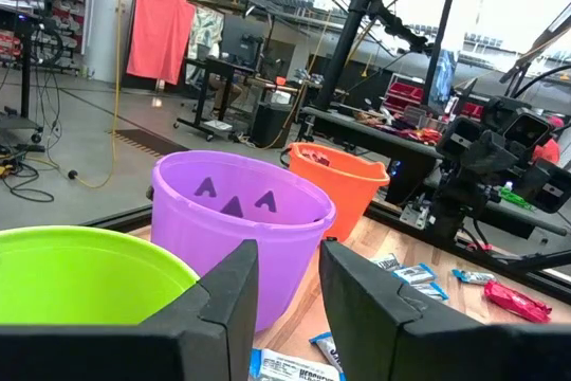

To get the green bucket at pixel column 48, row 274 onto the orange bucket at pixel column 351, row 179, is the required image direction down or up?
Up.
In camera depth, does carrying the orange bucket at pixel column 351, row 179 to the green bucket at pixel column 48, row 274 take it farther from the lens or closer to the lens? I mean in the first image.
Closer.
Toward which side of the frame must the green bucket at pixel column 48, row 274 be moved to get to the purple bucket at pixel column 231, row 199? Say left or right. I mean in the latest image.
Right.
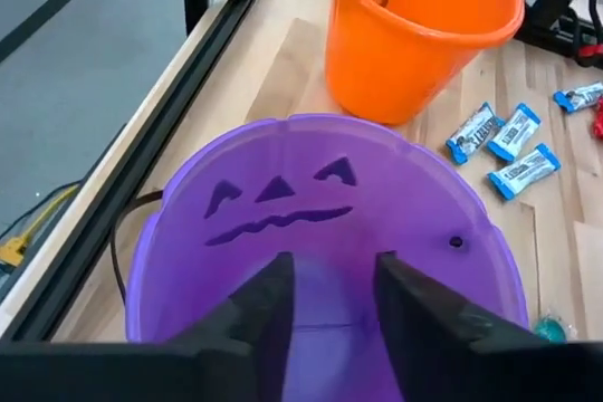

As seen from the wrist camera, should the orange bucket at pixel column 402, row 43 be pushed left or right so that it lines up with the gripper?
Left.
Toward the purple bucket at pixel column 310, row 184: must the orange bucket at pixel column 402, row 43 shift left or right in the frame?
Left.
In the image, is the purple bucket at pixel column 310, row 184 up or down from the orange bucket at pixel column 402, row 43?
Down.
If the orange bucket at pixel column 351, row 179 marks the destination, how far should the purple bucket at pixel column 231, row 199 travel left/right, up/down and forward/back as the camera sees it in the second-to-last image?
Right by 16.2 cm, then up by 2.7 cm, then forward by 6.0 cm.
